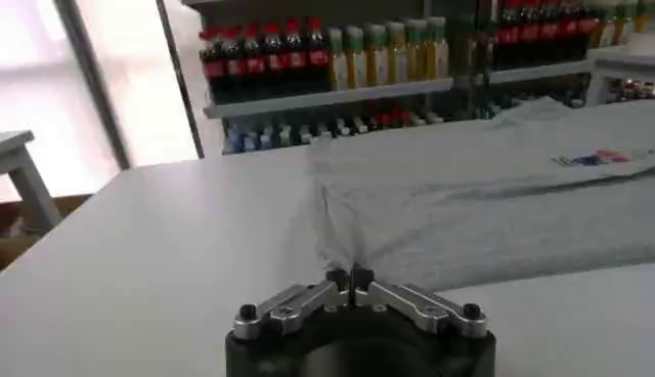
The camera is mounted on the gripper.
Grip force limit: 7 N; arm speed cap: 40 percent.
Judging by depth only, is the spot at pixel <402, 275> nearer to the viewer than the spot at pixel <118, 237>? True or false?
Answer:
true
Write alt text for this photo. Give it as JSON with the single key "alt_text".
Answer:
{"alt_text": "A robot gripper at a light-coloured table with a grey garment on it, in front of shelves of bottled drinks."}
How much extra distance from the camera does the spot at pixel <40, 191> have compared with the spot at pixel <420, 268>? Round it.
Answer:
25 inches
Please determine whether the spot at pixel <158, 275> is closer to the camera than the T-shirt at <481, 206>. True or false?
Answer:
true
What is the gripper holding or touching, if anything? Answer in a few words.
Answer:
The edge of a grey garment
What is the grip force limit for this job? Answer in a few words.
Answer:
7 N
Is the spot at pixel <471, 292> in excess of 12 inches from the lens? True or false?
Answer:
false
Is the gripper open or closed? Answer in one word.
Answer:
Closed
